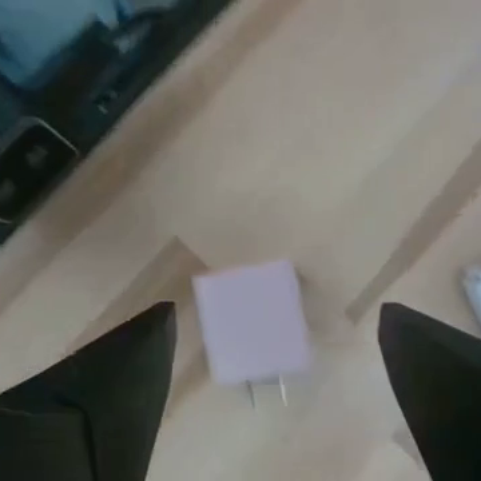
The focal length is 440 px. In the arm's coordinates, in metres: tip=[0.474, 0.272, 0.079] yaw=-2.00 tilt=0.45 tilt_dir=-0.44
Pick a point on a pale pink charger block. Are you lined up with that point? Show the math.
Pale pink charger block: at (250, 298)
Spot straight below the gripper: (264, 305)
Error right in the picture: about -0.005 m
Error up in the picture: about 0.002 m
Picture right, in the arm's axes = (cos(yaw), sin(yaw)) = (cos(-2.00), sin(-2.00)) = (-0.416, -0.909)
Picture up, in the arm's axes = (-sin(yaw), cos(yaw)) = (0.909, -0.416)
Move = error right * picture right + error up * picture up = -0.005 * (-0.416, -0.909) + 0.002 * (0.909, -0.416) = (0.004, 0.004) m
New position = tip + move = (0.474, 0.272) + (0.004, 0.004) = (0.478, 0.276) m
Distance to move = sqrt(0.004^2 + 0.004^2) = 0.006 m
Lined up (within 0.02 m)? 0.006 < 0.02, so yes
